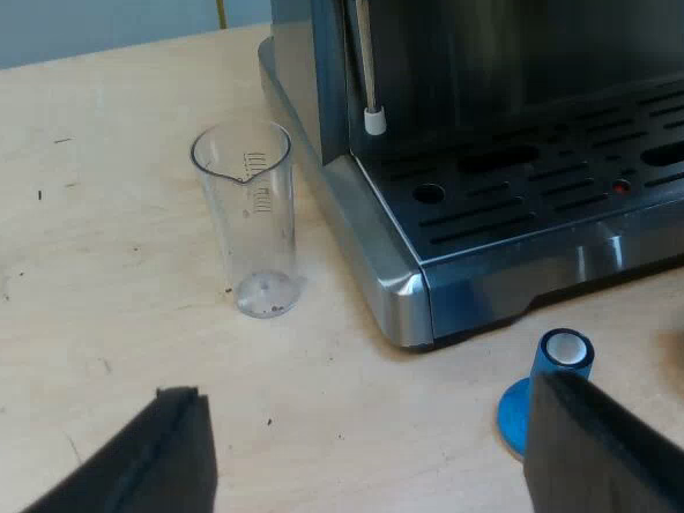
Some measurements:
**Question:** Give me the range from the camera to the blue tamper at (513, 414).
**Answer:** about 0.362 m

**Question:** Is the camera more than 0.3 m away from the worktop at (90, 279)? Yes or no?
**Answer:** yes

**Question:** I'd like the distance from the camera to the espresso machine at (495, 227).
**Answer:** about 0.398 m

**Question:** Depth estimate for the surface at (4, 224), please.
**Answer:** about 0.503 m

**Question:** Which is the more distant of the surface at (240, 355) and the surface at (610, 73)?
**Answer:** the surface at (610, 73)

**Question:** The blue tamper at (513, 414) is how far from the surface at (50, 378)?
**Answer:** about 0.258 m

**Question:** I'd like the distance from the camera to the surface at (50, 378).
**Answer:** about 0.403 m

